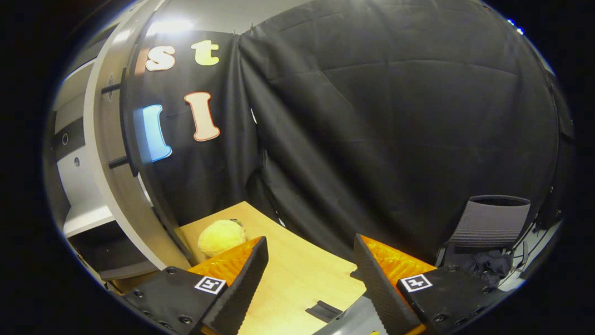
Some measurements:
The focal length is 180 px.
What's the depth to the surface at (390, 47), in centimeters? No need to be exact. Roughly 44 cm.
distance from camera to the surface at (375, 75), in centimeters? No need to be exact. Roughly 53 cm.
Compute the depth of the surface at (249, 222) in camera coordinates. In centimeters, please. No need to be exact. Roughly 74 cm.
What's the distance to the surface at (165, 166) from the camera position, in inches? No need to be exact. Roughly 25 in.
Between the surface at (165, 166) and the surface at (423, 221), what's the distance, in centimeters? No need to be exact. Roughly 114 cm.
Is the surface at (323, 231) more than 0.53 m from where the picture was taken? Yes.
